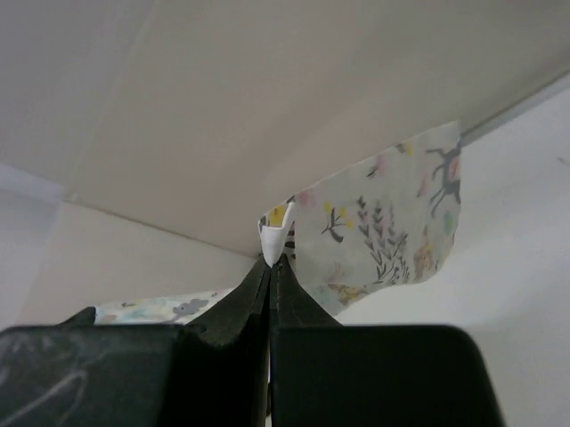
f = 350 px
Work out how far the surface at (451,90) is from the camera's viewpoint.
[A] 28 cm
[B] 60 cm
Answer:
[B] 60 cm
camera distance: the surface at (154,72) less than the surface at (410,13)?
[A] Yes
[B] No
Answer:
[B] No
In this photo, does the surface at (89,281) lie less than 40 cm from the point the shot was taken from?
[A] No
[B] Yes
Answer:
[A] No
Guess how far the surface at (256,155) is from the lens.
[A] 253 cm
[B] 137 cm
[C] 466 cm
[D] 74 cm
Answer:
[D] 74 cm
how far away is the surface at (20,206) from the surface at (256,155)
[A] 58 cm
[B] 93 cm
[C] 150 cm
[D] 36 cm
Answer:
[A] 58 cm
What is the depth value of the surface at (431,68)?
[A] 57 cm
[B] 39 cm
Answer:
[A] 57 cm
Estimate the camera's range to the surface at (20,206).
[A] 15 cm
[B] 82 cm
[C] 47 cm
[D] 27 cm
Answer:
[B] 82 cm
